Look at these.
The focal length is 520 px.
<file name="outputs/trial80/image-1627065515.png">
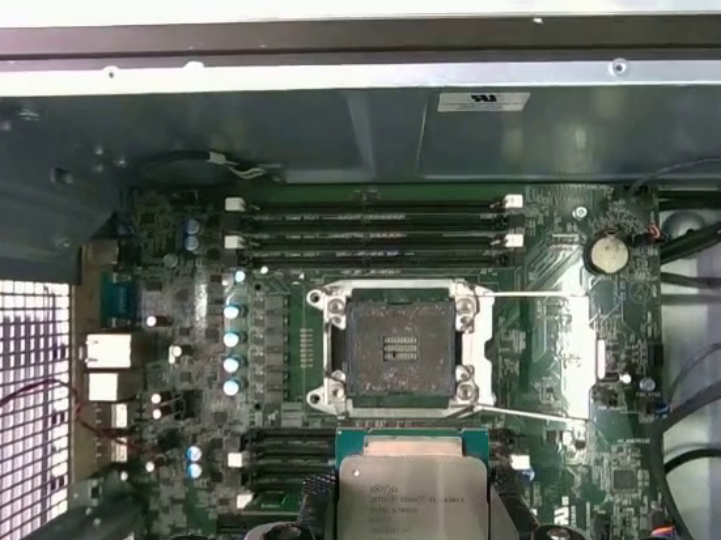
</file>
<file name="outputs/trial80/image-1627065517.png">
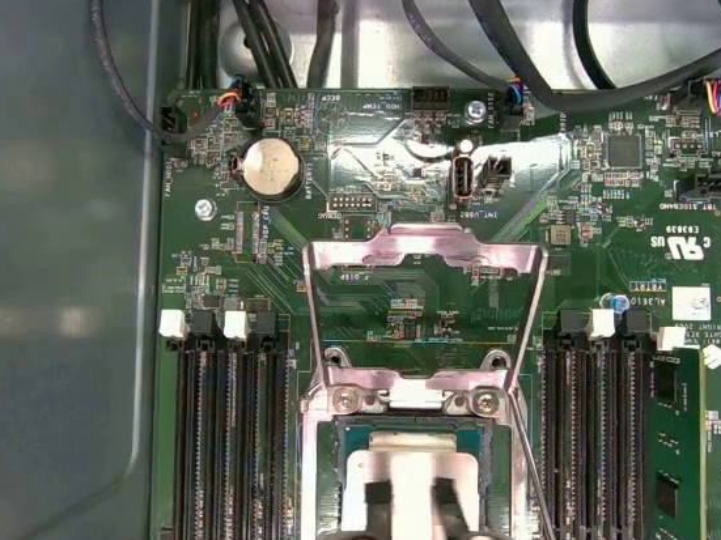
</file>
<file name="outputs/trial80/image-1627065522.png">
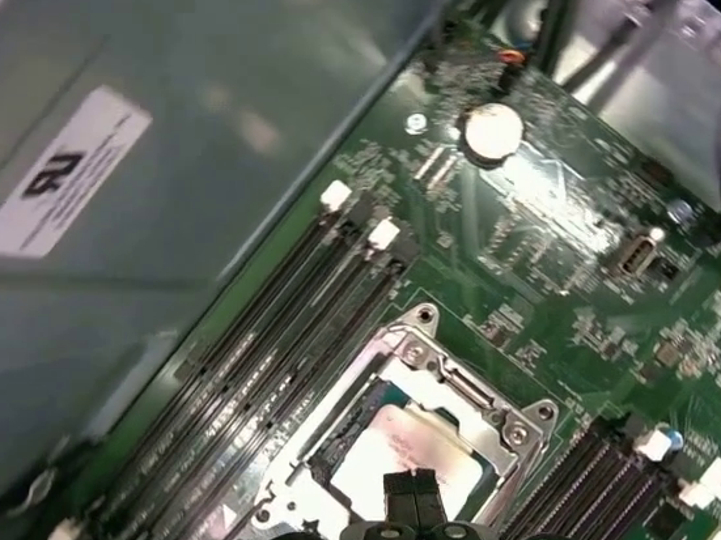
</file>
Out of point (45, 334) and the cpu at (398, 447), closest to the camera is point (45, 334).
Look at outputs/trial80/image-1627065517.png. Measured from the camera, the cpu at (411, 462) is 16.4 centimetres away.
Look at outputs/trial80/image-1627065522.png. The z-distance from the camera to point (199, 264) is 15.9 centimetres.
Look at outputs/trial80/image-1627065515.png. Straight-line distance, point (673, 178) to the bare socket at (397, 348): 17.7 centimetres.
